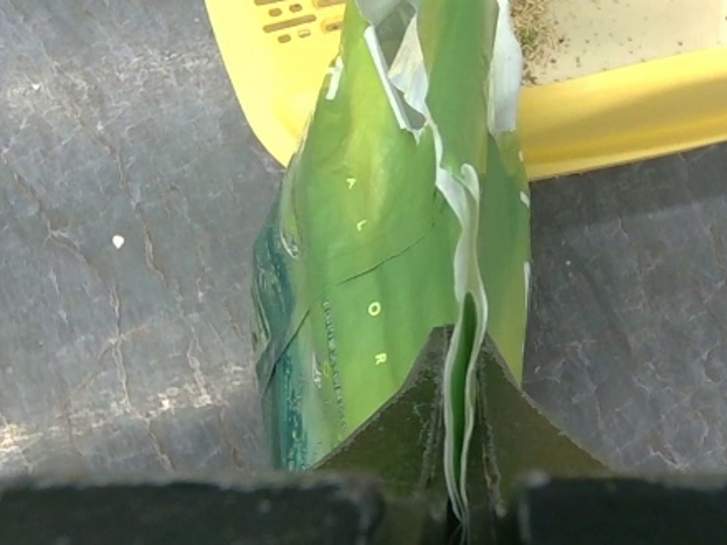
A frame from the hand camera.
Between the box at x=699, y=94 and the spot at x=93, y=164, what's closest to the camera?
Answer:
the box at x=699, y=94
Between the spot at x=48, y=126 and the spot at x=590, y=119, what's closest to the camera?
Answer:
the spot at x=590, y=119
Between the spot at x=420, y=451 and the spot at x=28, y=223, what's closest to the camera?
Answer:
the spot at x=420, y=451
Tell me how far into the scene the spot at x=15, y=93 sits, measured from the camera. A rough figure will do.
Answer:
43 cm
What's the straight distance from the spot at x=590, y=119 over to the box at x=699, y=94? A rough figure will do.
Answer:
5 cm
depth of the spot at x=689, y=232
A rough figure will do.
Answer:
44 cm
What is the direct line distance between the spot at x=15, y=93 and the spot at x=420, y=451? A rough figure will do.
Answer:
42 cm
